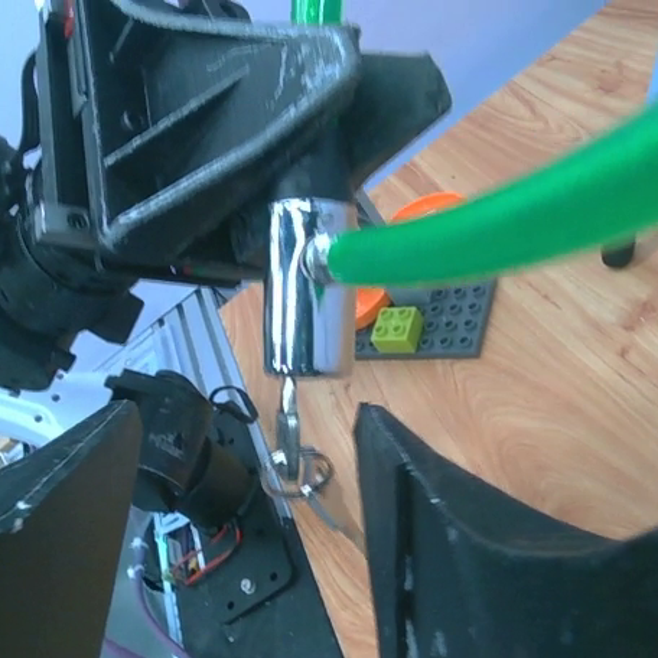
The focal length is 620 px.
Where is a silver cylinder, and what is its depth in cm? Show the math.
Location: (308, 303)
Edges: (309, 199), (309, 375)
Size in the image = 375 - 199 = 176 px
Physical size ≈ 3.9 cm
Depth = focal length * physical size / size in the image = 620 * 3.9 / 176 = 13.7 cm
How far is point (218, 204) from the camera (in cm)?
15.1
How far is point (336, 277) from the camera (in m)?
0.118
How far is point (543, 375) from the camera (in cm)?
42.3
